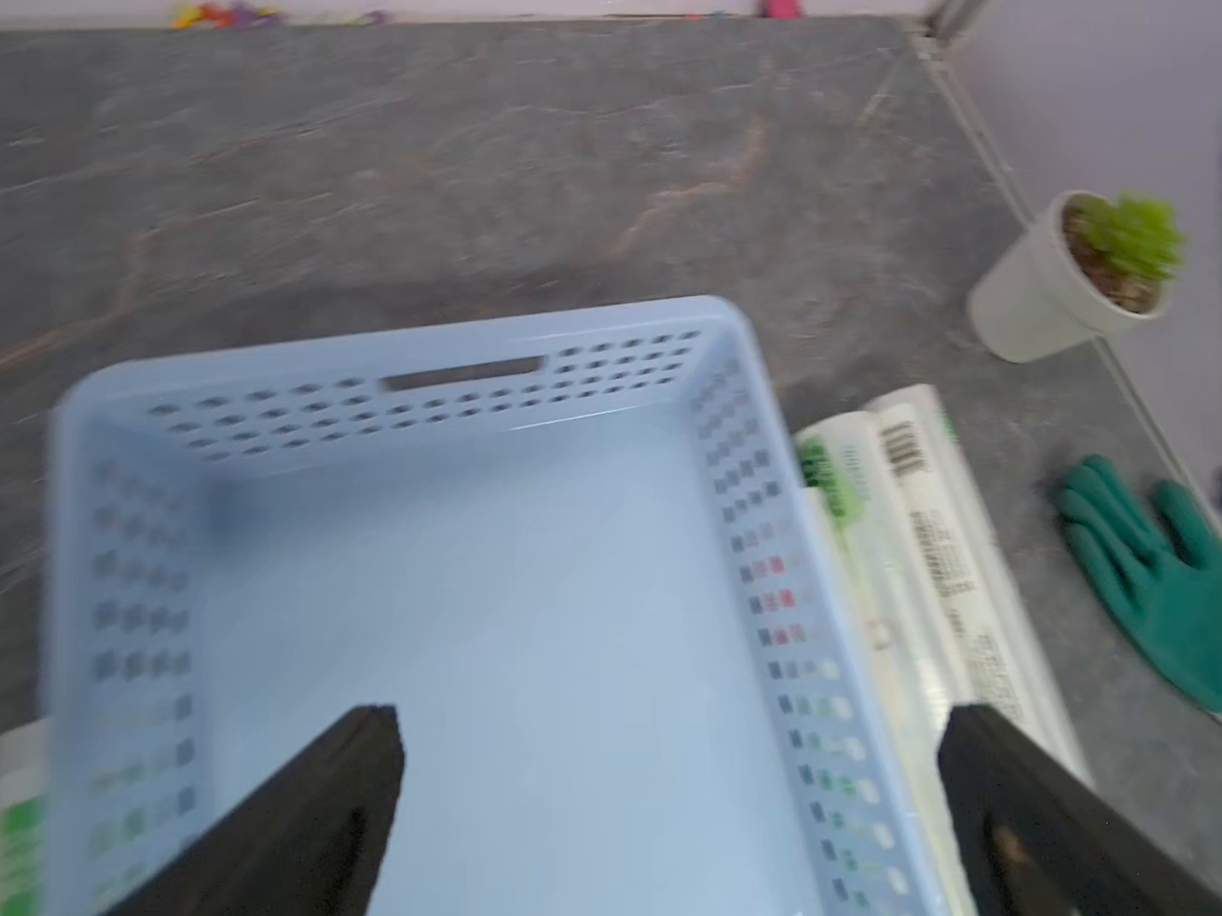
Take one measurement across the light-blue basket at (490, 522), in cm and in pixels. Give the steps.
Real size ≈ 28.1 cm
Opposite edges: (46, 614), (848, 614)
Size in the image = 848 − 46 = 802 px
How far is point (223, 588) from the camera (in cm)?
24.8
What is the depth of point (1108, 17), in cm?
48.5
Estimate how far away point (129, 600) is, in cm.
19.7
